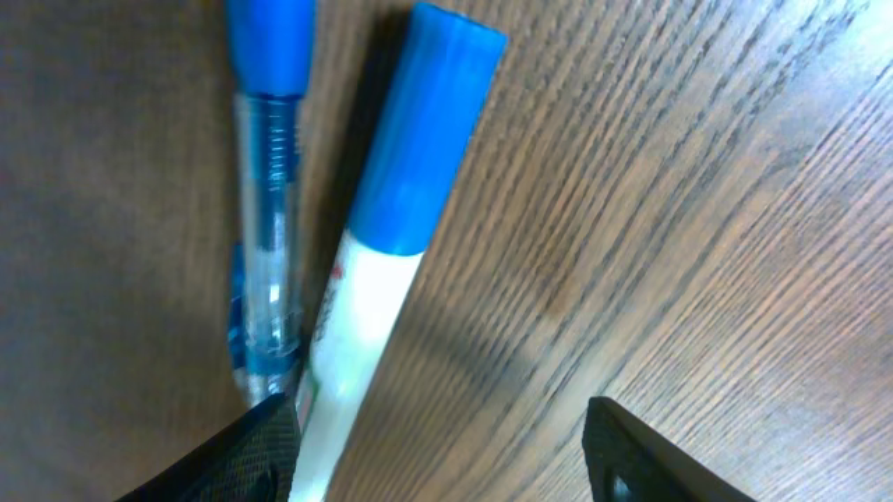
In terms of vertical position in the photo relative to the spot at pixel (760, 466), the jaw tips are further up.
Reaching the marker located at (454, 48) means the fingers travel 0.1 inches to the right, 2.8 inches up and 0.1 inches back.
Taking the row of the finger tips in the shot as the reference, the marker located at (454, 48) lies above it.
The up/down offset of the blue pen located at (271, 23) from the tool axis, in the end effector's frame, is 2.9 inches up.
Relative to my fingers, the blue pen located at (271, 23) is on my left.
